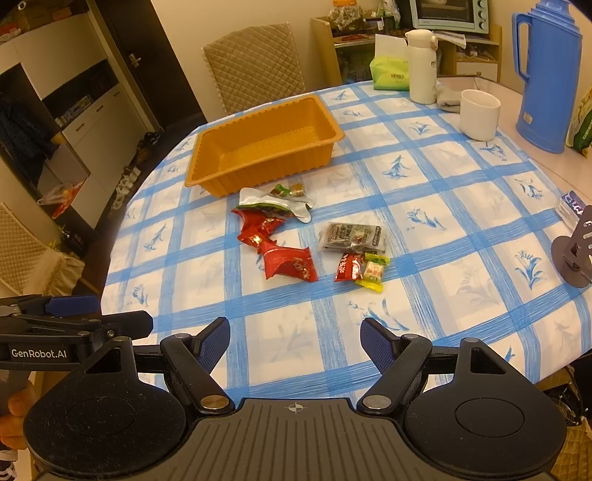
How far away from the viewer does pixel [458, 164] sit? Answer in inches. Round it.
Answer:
16 in
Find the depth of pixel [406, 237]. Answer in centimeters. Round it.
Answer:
34 cm
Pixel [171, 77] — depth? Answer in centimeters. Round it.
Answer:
242 cm
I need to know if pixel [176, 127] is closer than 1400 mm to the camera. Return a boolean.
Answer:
False
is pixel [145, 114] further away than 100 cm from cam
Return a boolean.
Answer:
True
